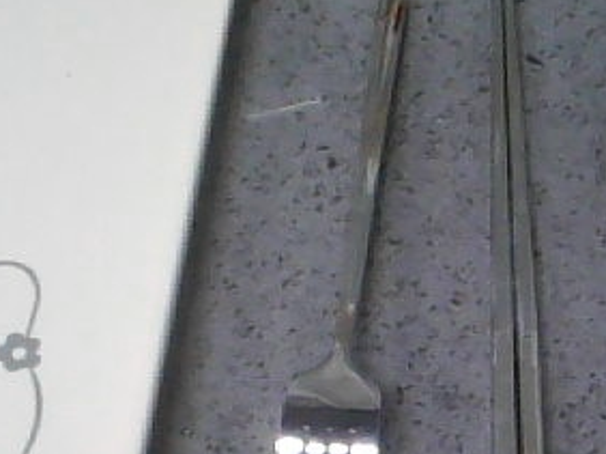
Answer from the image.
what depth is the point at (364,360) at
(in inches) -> 10.9
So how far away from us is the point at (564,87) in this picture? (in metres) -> 0.317
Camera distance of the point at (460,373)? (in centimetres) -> 27.1
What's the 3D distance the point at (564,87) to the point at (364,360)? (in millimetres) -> 108
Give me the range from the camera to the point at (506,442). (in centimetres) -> 25.8
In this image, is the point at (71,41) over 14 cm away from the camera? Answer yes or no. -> Yes.
